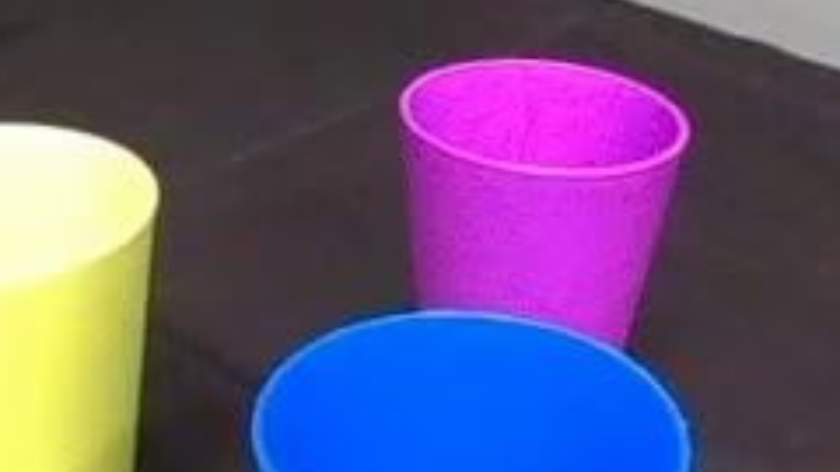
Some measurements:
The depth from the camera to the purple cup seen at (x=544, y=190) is 11.0 inches.
